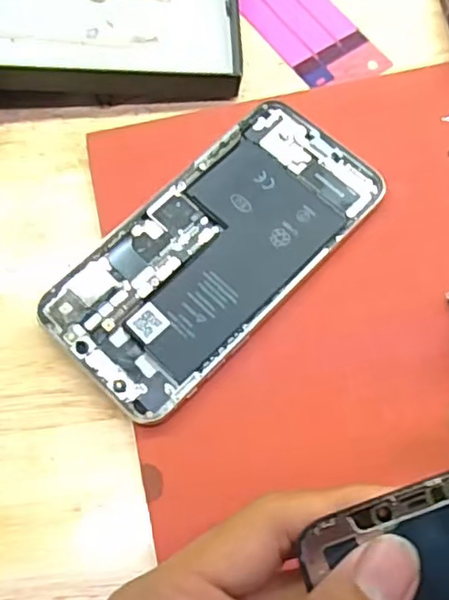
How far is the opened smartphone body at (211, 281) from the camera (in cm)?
25.9
